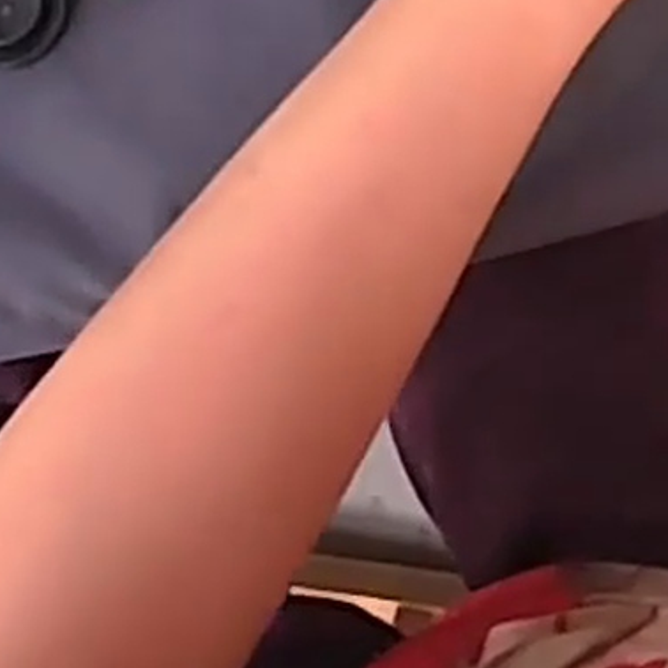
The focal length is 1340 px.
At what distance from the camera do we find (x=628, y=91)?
364mm

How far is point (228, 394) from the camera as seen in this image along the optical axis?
0.27m

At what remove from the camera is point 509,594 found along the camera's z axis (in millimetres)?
446

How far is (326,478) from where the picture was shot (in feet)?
0.97

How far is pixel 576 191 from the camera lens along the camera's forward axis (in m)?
0.38

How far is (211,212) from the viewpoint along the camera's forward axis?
0.950 ft

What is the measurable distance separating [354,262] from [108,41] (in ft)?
0.47

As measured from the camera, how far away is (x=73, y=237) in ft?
1.23

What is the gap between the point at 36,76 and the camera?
37.9cm

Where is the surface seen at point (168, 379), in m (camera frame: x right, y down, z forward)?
(-0.032, 0.008, 0.272)

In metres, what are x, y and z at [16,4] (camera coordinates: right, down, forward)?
(-0.088, -0.092, 0.377)

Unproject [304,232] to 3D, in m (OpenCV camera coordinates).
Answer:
(-0.006, -0.021, 0.273)

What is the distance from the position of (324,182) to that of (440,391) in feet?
0.57

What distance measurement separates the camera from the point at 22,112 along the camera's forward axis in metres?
0.38
